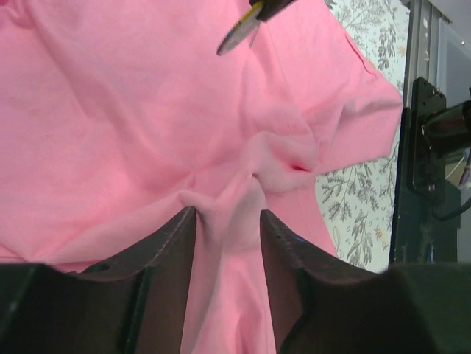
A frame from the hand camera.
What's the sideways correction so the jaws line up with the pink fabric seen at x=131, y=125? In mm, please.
78mm to the left
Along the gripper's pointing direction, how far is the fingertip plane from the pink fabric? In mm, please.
about 99mm
